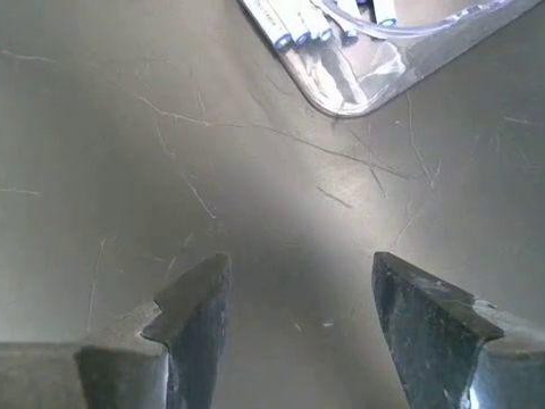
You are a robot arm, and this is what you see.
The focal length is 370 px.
What depth does the camera see the point at (170, 316) at, in centimetres?
6.7
Checking: how far is the point at (100, 308) from my camera right now, in centimetres?
21.1
How much distance separates the camera from the point at (270, 71), in centimetres?
22.3
